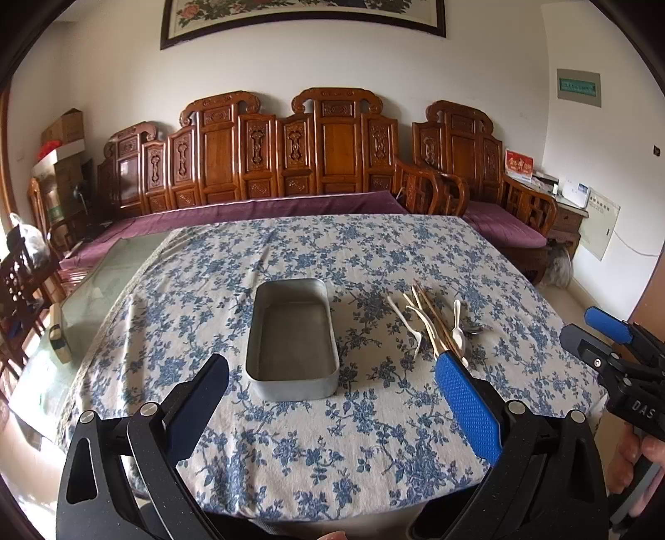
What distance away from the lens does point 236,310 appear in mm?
463

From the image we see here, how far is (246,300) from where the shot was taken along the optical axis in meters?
0.488

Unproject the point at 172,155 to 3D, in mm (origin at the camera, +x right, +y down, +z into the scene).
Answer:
(-987, -791, 1212)

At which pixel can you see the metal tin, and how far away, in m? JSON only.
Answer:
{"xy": [291, 345], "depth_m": 0.398}

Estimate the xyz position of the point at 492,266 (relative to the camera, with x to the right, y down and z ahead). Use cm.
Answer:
(43.6, -4.5, 59.9)

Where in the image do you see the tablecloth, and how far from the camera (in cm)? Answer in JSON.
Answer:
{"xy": [333, 436], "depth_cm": 27.8}

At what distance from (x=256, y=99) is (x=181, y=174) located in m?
0.633

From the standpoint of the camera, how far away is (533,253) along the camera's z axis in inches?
40.47

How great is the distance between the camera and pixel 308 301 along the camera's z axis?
1.560ft

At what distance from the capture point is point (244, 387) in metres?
0.332

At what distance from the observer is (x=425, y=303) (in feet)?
1.586

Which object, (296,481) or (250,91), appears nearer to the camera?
(296,481)

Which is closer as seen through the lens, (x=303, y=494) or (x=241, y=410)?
(x=303, y=494)

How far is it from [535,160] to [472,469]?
7.259 ft

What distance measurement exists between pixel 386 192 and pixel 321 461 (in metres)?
1.384

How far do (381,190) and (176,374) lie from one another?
137.7cm

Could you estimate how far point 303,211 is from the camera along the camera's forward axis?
3.822 feet

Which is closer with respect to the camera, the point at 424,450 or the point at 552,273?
the point at 424,450

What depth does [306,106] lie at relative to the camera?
1199 mm
